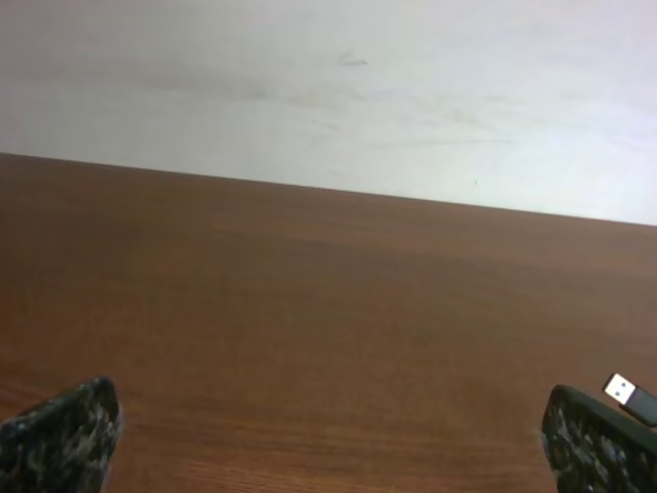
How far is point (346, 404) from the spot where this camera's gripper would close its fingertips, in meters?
0.225

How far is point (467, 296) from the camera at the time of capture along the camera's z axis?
42.9cm

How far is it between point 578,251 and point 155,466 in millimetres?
495

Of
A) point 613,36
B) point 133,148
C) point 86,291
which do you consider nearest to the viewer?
point 86,291

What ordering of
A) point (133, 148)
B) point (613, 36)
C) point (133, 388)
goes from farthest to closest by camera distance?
point (133, 148) → point (613, 36) → point (133, 388)

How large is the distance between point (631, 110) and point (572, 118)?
0.225ft

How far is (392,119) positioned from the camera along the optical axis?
57.5 cm

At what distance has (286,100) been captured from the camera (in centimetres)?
57.9

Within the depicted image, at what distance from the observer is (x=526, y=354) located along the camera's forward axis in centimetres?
36.3

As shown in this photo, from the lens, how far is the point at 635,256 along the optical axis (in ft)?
1.716

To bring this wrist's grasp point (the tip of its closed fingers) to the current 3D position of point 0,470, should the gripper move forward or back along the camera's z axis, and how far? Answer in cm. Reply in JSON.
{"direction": "back", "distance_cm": 3.2}

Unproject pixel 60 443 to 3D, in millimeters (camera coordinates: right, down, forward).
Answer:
(-45, 33, 75)

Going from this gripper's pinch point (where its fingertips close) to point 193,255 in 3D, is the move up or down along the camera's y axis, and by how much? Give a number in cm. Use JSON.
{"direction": "up", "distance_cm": 2.5}

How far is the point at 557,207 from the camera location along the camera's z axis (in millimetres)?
606

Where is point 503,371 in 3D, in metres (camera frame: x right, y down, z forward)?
(0.137, 0.098, 0.344)

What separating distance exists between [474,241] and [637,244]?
0.219m

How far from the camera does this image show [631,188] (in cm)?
58.0

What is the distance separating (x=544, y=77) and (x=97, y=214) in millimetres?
555

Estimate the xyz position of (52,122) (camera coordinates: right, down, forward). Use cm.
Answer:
(-38.9, -17.5, 63.3)

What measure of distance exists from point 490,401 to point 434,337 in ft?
0.238

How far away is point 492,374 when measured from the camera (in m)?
0.340

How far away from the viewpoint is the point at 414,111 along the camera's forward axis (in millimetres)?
566

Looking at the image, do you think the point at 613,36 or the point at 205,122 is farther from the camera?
the point at 205,122

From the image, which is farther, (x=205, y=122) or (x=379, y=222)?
(x=205, y=122)

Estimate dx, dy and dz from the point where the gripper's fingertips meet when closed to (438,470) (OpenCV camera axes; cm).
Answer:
(6.6, 10.3, 17.3)

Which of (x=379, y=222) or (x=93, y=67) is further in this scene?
(x=93, y=67)

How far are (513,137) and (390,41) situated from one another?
19.9cm
